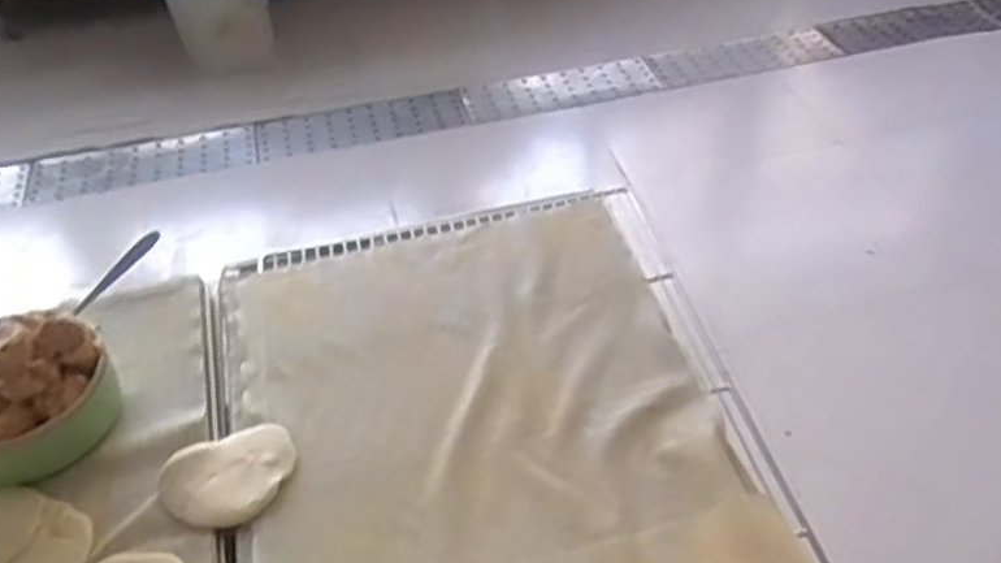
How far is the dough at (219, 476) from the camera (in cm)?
69.3
